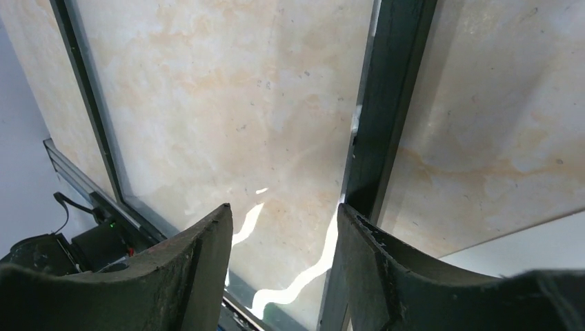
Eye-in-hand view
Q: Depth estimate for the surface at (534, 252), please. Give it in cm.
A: It's 11.6 cm away.
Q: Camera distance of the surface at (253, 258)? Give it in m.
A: About 0.259 m from the camera.
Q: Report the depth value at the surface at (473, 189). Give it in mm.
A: I'd say 122 mm.
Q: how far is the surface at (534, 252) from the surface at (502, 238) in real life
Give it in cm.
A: Estimated: 1.1 cm.
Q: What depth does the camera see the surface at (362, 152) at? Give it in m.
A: Around 0.132 m.
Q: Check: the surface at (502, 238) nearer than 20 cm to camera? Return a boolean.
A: true
